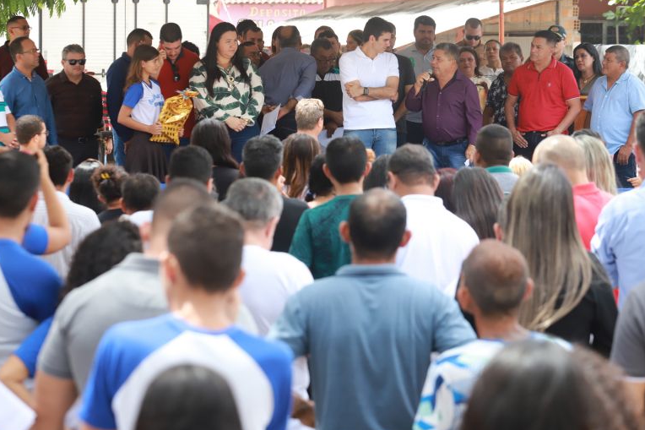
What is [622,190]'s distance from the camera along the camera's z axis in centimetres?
1738

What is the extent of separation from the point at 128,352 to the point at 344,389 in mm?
1618

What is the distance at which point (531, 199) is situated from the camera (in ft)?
23.9

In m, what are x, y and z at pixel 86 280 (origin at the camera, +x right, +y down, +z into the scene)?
(-0.82, 0.23, 6.46)

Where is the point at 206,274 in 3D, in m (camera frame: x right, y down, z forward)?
(-0.31, 0.16, 4.89)

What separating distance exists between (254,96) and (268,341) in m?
12.5

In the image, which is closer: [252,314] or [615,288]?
[252,314]

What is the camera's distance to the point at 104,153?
2053 cm

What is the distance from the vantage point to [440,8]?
2867 cm

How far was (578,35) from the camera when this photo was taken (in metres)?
39.1

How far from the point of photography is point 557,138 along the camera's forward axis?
1001 centimetres

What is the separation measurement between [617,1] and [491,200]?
83.0 ft

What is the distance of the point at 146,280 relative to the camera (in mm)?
5643

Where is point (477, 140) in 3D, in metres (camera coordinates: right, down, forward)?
(0.99, -0.48, 11.89)

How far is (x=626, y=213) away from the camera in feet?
29.5

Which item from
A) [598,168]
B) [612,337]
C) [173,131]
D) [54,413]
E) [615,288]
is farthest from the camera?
[173,131]

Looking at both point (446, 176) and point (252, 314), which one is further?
point (446, 176)

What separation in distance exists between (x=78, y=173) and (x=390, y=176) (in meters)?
3.46

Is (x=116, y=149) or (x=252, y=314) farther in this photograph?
(x=116, y=149)

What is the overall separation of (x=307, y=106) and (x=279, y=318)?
783cm

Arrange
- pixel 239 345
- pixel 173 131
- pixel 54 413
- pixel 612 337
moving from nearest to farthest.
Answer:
pixel 239 345, pixel 54 413, pixel 612 337, pixel 173 131

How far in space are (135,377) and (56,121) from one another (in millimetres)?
14361

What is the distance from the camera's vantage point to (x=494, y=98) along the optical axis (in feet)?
66.1
